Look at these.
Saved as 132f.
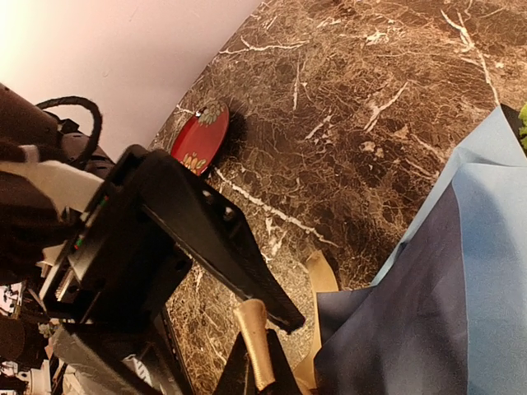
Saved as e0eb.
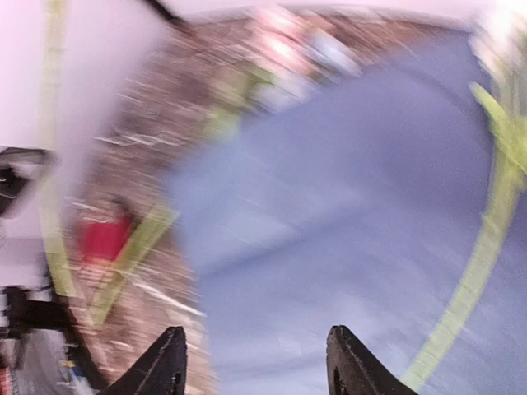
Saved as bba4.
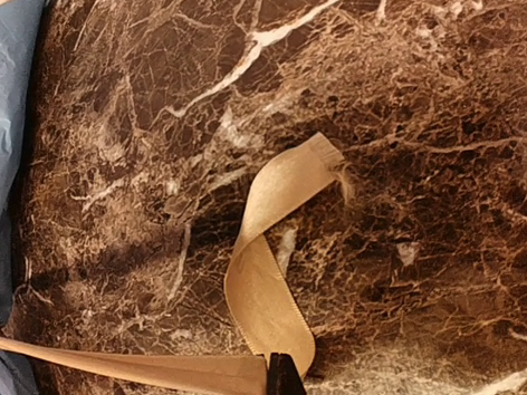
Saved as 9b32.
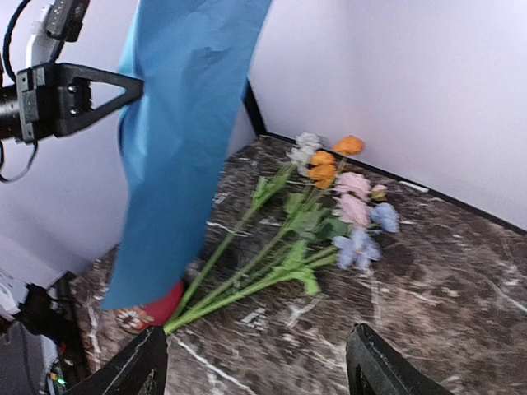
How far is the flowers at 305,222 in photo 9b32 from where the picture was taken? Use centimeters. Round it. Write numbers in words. forty-eight centimetres
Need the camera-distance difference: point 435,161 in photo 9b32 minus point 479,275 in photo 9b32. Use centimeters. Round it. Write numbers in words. thirteen centimetres
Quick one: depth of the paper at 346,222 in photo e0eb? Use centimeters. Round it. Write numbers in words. twenty-seven centimetres
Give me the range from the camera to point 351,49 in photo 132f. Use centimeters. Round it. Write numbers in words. thirty-one centimetres
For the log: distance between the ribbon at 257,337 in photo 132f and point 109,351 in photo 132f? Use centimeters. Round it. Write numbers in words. seven centimetres
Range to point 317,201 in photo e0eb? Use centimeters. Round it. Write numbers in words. twenty-nine centimetres
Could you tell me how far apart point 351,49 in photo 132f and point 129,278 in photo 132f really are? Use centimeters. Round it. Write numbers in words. thirty-five centimetres
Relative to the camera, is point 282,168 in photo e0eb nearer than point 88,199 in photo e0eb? yes
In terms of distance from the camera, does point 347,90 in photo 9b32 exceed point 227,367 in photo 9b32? yes
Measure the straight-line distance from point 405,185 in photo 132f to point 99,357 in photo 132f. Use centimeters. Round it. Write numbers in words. twenty-four centimetres
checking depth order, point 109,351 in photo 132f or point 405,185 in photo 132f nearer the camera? point 109,351 in photo 132f
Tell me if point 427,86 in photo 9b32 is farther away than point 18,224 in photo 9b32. no
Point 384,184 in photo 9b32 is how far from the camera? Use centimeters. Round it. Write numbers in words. fifty-four centimetres
